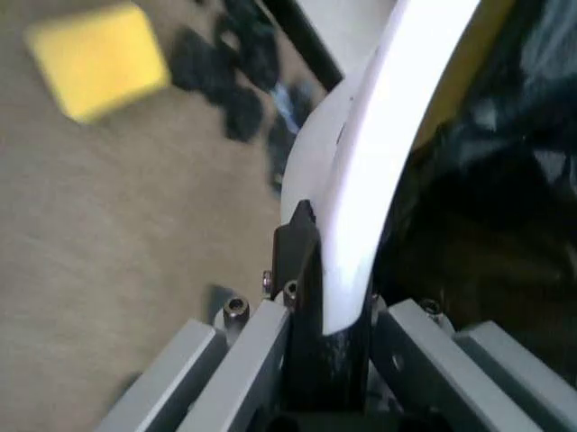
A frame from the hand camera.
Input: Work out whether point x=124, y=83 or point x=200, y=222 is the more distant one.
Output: point x=200, y=222
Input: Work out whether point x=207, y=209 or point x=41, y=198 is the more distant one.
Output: point x=207, y=209
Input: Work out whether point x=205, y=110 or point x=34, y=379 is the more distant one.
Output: point x=205, y=110
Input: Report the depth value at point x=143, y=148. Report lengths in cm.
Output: around 36.7 centimetres
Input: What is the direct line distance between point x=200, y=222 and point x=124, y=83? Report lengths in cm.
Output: around 16.0 centimetres
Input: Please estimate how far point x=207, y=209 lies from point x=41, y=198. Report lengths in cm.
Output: around 18.6 centimetres
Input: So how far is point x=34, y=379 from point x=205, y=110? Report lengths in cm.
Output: around 30.1 centimetres
